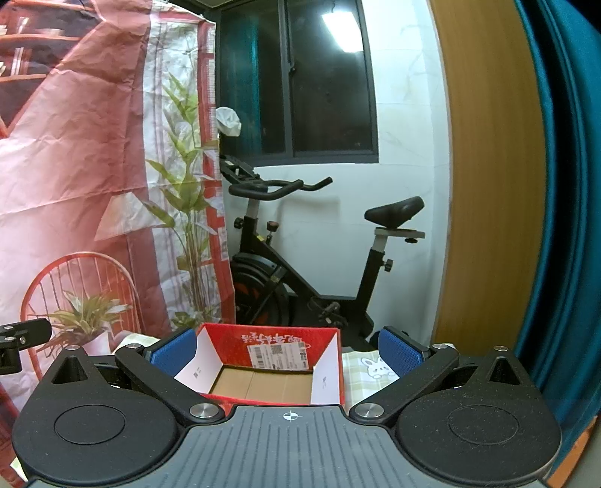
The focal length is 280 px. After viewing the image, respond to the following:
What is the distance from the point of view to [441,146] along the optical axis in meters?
0.936

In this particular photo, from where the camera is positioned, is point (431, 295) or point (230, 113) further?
point (230, 113)

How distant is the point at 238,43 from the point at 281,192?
1382mm

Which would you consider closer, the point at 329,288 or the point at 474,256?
the point at 474,256

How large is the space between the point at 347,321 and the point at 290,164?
0.869 m

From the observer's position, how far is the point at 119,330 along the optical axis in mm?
738

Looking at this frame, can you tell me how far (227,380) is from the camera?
0.595 meters

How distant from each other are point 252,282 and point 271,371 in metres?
0.741

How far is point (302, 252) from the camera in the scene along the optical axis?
1510 mm

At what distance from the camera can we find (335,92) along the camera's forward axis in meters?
1.316

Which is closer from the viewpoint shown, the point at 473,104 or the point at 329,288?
the point at 473,104

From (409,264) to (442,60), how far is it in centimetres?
98.2

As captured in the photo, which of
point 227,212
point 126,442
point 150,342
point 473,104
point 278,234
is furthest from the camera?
point 278,234

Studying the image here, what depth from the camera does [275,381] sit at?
1.959 feet

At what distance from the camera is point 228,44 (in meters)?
1.482

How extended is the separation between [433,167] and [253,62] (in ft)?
4.169

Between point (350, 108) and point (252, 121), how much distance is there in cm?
62.0

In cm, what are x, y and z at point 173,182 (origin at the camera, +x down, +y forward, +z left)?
(-28.2, 89.7, 40.2)

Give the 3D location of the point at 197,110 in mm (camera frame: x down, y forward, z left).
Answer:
(-592, 936, 355)

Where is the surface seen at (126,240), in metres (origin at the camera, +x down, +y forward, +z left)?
(-0.068, 0.746, 0.490)

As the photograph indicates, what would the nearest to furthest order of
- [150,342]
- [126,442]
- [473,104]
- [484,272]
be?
[126,442] → [473,104] → [484,272] → [150,342]

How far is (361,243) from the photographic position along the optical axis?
4.528ft

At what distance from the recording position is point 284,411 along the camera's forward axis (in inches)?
2.29
